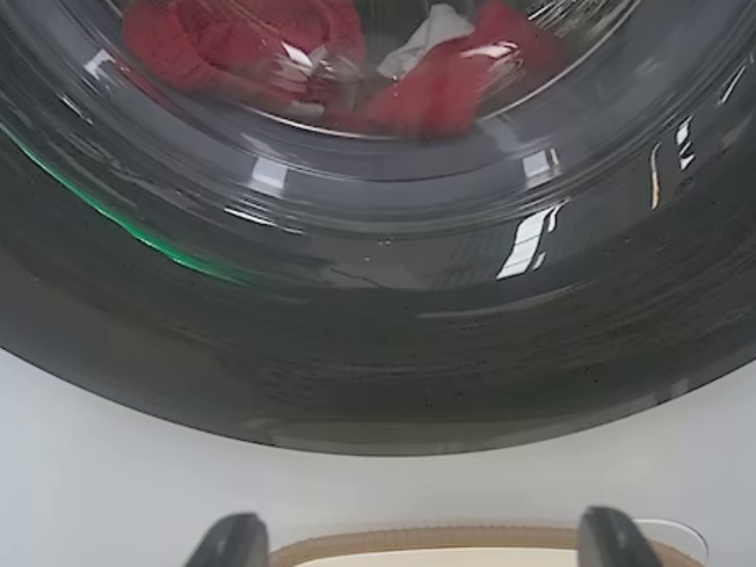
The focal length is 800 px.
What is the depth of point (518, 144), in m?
0.357
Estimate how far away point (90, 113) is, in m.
0.306
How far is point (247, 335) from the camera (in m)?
0.333
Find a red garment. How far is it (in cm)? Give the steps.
Position in the image: (425, 107)
Edges: (403, 135), (532, 25)
Size in the image = √((532 − 403)² + (135 − 25)²) = 170 px
Actual size ≈ 7.7 cm
Depth = focal length × actual size / size in the image = 800 × 7.7 / 170 = 36.2 cm
